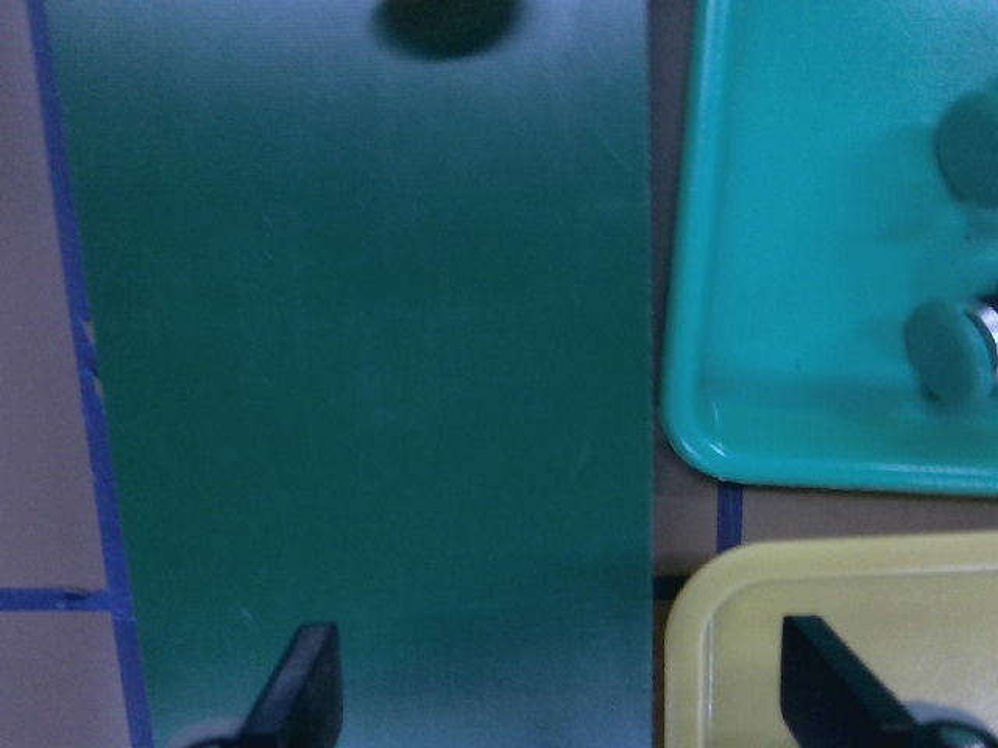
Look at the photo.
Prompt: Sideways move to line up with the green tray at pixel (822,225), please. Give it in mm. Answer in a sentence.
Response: Laterally, the green tray lies away from the gripper tips by 102 millimeters to the right.

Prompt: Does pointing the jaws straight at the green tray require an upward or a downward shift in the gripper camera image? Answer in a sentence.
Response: From the wrist cam's viewpoint, getting the tool on the green tray means going up.

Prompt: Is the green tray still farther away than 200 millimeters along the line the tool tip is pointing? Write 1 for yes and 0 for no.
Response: 0

